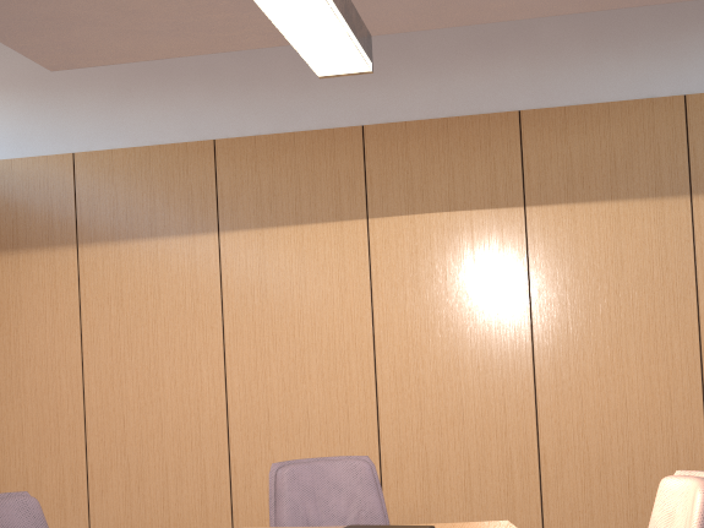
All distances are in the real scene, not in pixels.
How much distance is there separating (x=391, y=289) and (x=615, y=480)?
78.0 inches

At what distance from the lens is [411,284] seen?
296 inches

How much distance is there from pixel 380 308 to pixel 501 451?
1286mm

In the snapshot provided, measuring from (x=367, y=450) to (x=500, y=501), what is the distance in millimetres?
969

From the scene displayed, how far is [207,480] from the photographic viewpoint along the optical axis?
766 centimetres

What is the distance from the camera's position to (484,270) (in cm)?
743

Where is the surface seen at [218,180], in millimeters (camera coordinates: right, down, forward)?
(-957, -593, 7846)

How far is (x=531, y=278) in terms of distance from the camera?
290 inches

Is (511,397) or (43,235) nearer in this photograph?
(511,397)

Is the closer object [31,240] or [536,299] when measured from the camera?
[536,299]

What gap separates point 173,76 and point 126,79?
0.36 meters

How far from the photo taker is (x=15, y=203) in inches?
320

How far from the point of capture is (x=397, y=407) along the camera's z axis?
294 inches

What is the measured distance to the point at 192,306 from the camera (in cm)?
780

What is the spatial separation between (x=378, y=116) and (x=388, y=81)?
26cm

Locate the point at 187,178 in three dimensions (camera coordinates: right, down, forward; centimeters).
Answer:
(-118, -61, 789)

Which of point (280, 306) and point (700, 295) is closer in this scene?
point (700, 295)

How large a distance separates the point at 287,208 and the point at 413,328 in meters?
1.24

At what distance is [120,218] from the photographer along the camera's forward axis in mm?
7957

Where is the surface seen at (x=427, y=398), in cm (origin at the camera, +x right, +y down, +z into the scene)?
(52, 93, 742)

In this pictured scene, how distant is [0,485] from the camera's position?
796 cm
